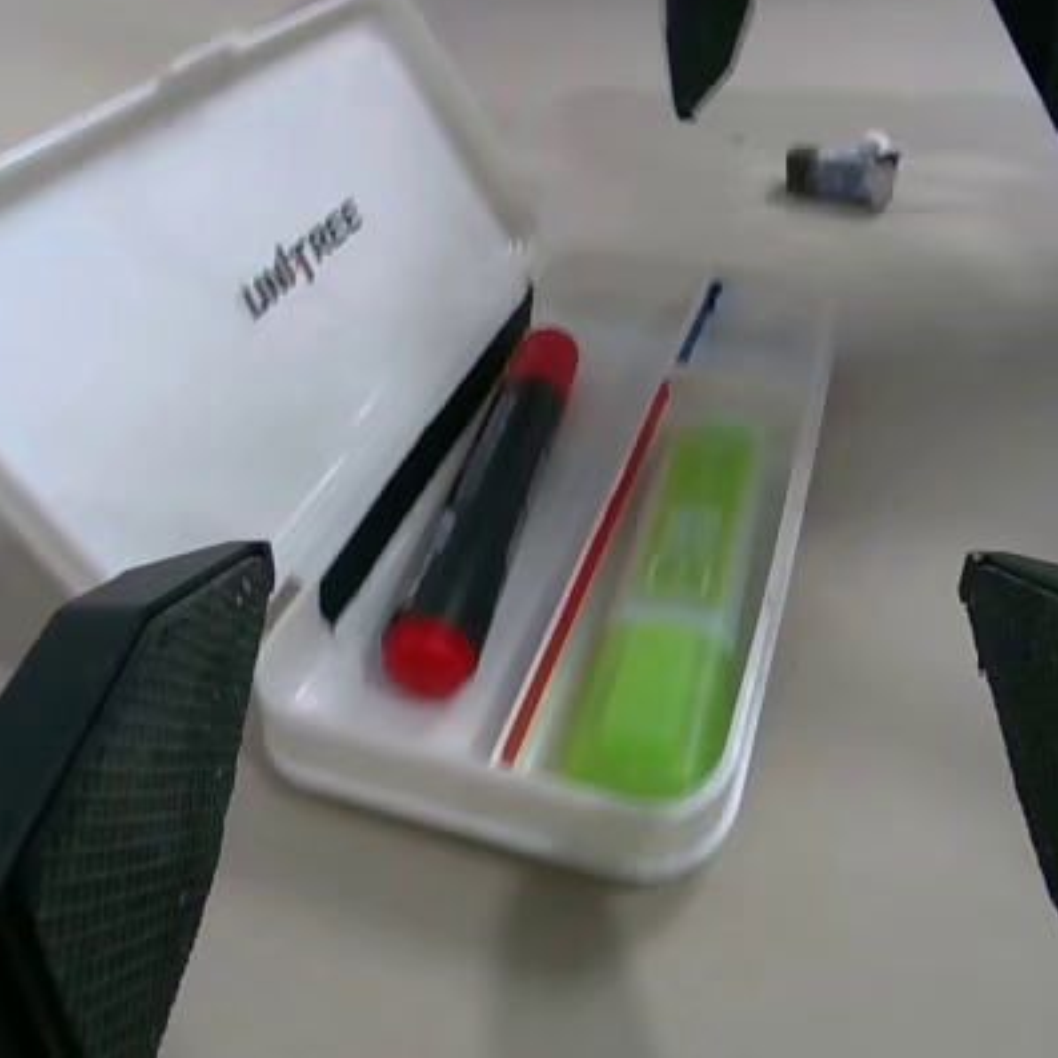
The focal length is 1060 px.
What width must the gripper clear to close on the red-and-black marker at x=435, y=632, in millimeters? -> Approx. 18 mm
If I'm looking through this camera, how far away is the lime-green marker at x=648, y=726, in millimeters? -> Approx. 195 mm
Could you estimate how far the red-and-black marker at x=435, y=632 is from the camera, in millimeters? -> Approx. 207 mm
